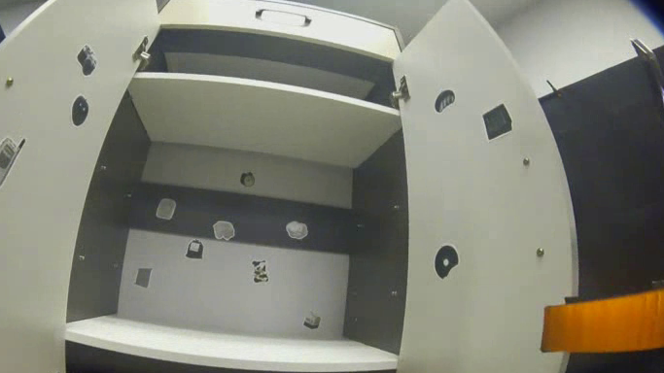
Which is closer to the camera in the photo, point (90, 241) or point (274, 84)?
point (90, 241)

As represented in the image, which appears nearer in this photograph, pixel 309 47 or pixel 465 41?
pixel 465 41

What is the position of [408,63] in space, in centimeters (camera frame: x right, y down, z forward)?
(15.5, -26.8, 54.2)

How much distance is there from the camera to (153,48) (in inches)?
18.70

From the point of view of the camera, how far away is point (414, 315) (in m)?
0.38

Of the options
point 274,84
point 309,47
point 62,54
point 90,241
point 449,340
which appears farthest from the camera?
point 309,47

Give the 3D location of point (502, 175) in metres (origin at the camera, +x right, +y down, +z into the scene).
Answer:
(0.187, -0.021, 0.305)

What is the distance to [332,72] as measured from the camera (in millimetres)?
653

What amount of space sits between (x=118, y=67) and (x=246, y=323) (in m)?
0.59

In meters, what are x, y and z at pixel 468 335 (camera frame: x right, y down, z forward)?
(0.159, 0.172, 0.281)

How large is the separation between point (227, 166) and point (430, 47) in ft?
1.64

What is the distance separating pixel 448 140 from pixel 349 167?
368 mm

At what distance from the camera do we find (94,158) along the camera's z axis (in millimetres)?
323

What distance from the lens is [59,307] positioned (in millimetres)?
227

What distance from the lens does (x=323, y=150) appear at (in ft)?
2.21

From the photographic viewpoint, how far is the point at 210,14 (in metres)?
0.52

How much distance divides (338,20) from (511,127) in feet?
1.63

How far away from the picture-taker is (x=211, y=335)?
0.45m

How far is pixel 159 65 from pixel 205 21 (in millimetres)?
146

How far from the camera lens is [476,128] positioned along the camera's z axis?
0.36 m

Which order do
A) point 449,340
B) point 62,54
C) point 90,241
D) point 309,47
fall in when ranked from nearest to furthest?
point 62,54 → point 449,340 → point 90,241 → point 309,47

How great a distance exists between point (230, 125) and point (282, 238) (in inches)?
11.26
